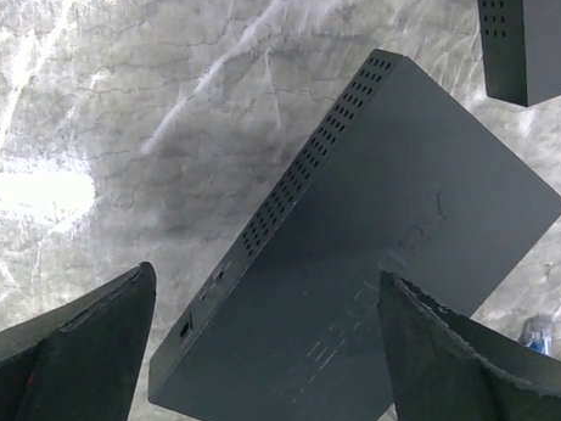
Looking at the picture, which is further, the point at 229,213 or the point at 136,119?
the point at 229,213

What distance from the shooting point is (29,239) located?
0.575ft

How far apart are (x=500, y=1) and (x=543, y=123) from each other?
0.206 ft

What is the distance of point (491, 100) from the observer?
0.634ft

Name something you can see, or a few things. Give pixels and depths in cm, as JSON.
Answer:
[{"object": "rigid switch", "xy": [383, 245], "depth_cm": 17.9}]

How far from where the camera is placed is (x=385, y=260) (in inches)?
7.15

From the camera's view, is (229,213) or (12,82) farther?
(229,213)

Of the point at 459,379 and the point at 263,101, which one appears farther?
the point at 263,101

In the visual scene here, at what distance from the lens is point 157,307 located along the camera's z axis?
197mm

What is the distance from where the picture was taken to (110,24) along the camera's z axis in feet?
0.506

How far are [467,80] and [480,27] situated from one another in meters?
0.020

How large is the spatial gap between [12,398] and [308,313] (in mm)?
123

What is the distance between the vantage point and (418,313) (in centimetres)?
10.7

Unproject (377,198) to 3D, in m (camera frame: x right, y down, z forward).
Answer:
(0.035, -0.004, 0.171)

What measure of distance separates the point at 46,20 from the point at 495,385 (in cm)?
15.8

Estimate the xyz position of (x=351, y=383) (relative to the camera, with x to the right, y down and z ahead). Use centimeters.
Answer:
(3.0, 7.5, 20.2)

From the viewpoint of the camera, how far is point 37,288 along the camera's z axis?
183 millimetres

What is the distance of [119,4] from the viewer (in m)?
0.153
